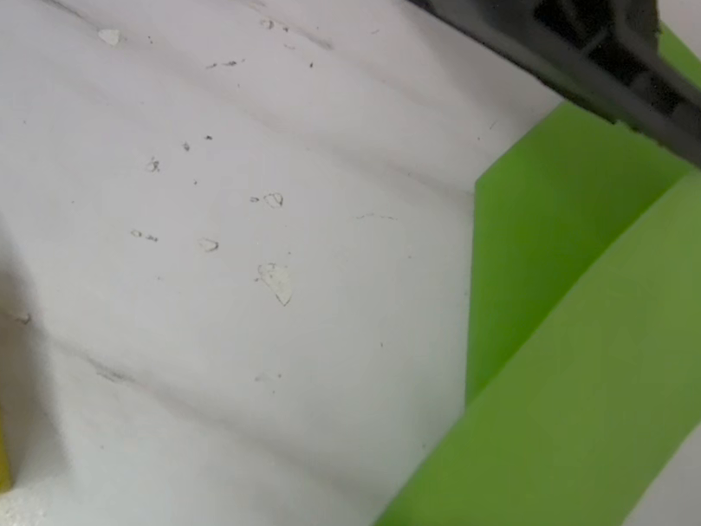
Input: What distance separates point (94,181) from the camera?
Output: It's 17.8 cm away.
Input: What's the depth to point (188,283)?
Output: I'd estimate 17.4 cm.
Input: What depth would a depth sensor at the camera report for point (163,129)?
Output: Depth: 18.4 cm.
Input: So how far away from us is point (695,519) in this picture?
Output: The depth is 17.0 cm.
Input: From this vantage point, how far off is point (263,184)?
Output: It's 18.3 cm away.
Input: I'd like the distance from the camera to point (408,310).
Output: It's 17.7 cm away.
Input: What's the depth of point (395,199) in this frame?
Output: Looks like 18.5 cm.
